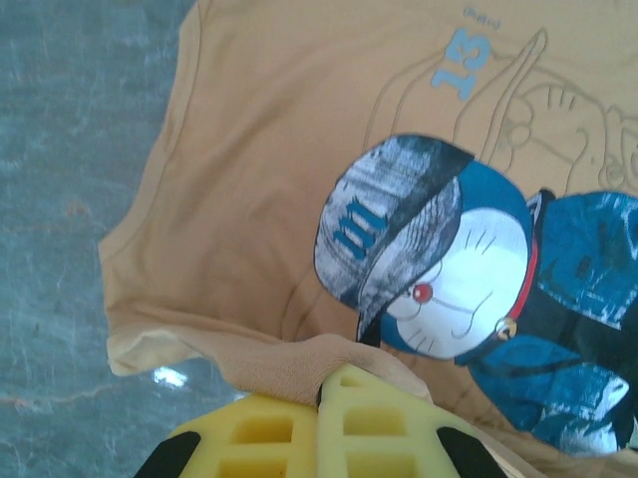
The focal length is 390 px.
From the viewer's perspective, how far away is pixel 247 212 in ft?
0.902

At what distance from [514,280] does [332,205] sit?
0.139 m

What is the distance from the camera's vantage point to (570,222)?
0.272 metres

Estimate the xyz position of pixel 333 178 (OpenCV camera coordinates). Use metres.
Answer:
(0.013, -0.043, 0.273)

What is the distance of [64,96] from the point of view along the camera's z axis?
27.3 cm

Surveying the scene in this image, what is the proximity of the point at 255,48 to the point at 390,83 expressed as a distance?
0.096 m

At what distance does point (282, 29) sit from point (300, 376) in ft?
0.844

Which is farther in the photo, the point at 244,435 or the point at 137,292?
the point at 137,292

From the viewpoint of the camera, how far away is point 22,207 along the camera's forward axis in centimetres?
27.7

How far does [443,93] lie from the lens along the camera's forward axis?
26.9 centimetres

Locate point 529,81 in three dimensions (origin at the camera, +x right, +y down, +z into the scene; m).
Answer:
(0.149, -0.110, 0.268)

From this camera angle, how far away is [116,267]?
27.8 centimetres

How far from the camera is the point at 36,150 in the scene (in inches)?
10.82

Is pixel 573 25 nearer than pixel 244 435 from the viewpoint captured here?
No

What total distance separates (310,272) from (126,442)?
0.185 meters

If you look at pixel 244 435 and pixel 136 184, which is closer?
pixel 244 435

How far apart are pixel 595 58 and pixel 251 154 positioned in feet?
0.806

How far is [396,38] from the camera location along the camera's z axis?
26.8cm

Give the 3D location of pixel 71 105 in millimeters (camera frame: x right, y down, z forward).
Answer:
(-171, -95, 273)

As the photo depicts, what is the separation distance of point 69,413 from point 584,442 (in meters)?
0.374

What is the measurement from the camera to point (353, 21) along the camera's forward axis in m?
0.268
